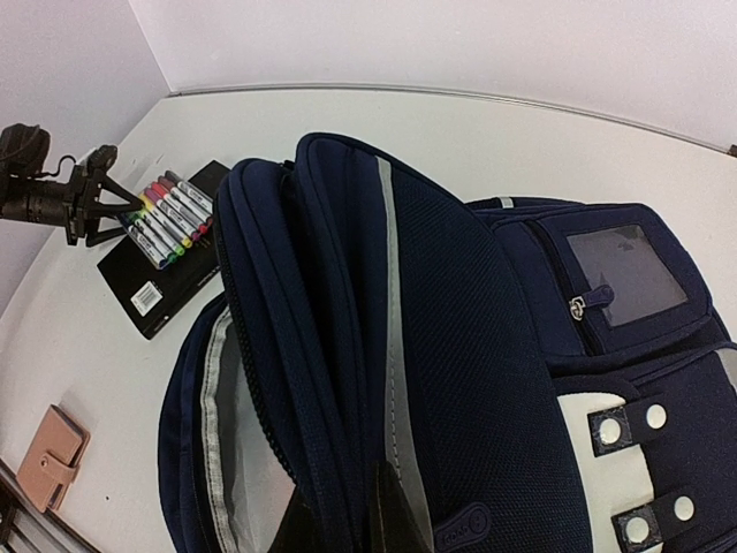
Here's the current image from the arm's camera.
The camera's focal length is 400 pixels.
estimated depth of the point at column 248, row 85 = 0.700 meters
further back: the point at column 537, row 264 or the point at column 105, row 294 = the point at column 105, row 294
camera range gap the point at column 123, row 328 over the point at column 250, row 258 = 0.308 meters
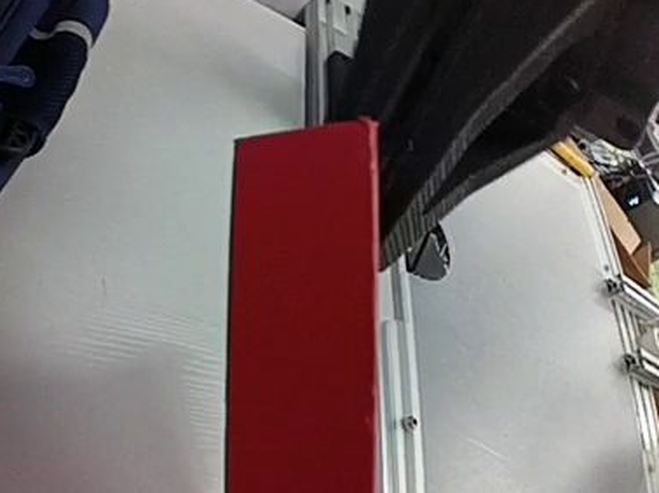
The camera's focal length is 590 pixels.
estimated depth of the point at column 25, row 411 = 0.276 meters
further back: the point at column 384, row 175 or the point at column 438, row 439 = the point at column 438, row 439
camera range gap the point at column 638, row 403 over the point at column 185, row 230 = 0.312 meters
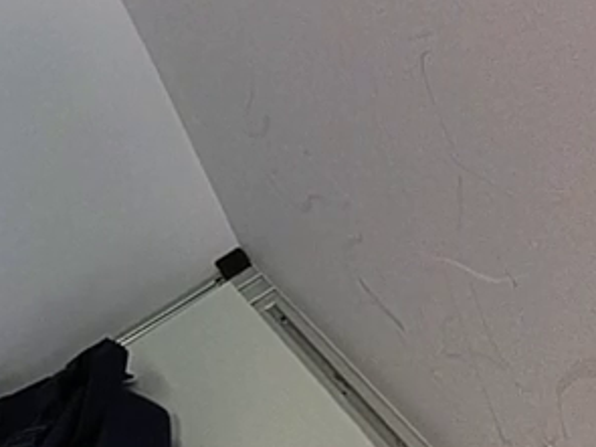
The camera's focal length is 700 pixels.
estimated depth of the point at column 110, row 310 = 0.666 meters
further back: the point at column 483, row 403 or the point at column 542, row 69 = the point at column 483, row 403
camera range gap the point at column 530, row 348 over the point at column 469, row 39 = 0.067 meters
